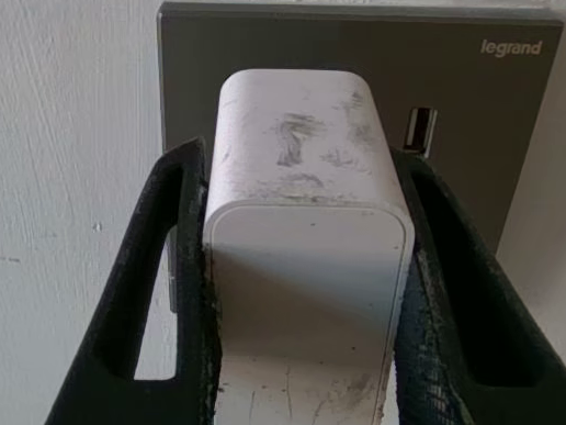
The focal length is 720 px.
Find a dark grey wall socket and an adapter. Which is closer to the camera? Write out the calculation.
Dark grey wall socket: pixel (474, 90), depth ≈ 16.3 cm
Adapter: pixel (302, 276), depth ≈ 10.1 cm
Depths: 10.1 < 16.3
Closer to the camera: adapter
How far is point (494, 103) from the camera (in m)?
0.16
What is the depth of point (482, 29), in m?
0.15
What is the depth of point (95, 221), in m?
0.20
